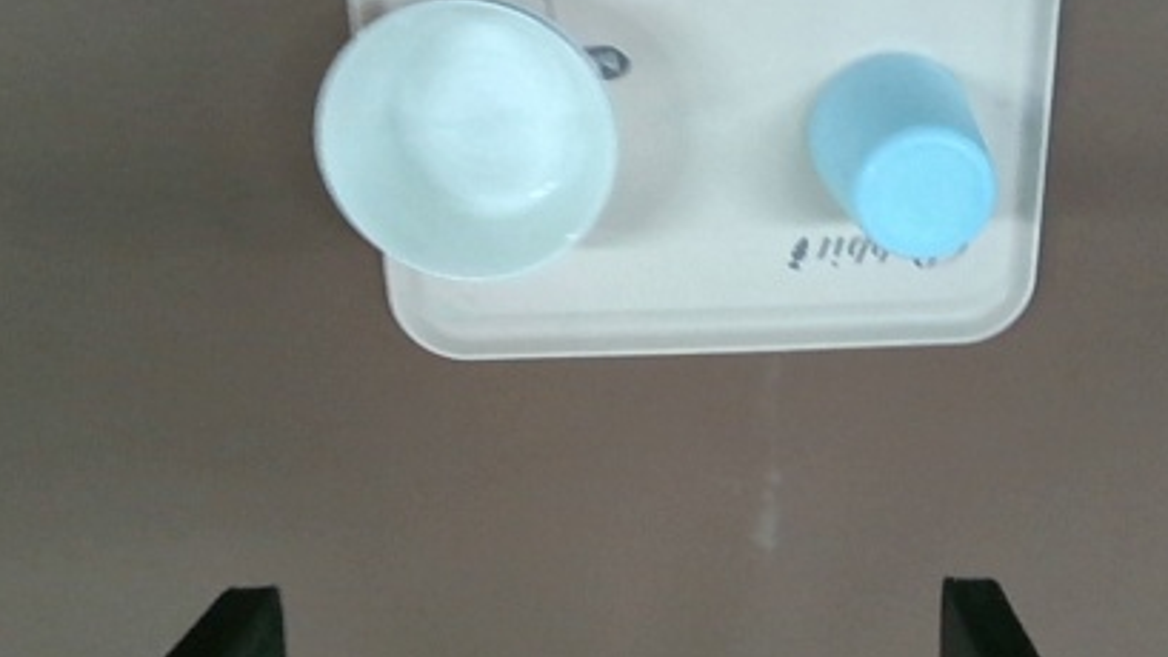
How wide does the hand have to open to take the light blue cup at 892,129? 63 mm.
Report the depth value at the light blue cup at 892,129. 425 mm.
